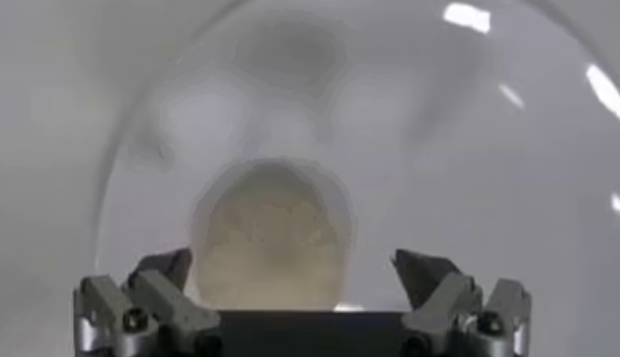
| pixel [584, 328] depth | 13.2 in |
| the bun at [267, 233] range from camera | 11.4 in |
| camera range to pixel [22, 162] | 11.1 in |
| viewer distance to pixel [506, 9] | 12.2 in |
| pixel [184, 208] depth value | 11.5 in |
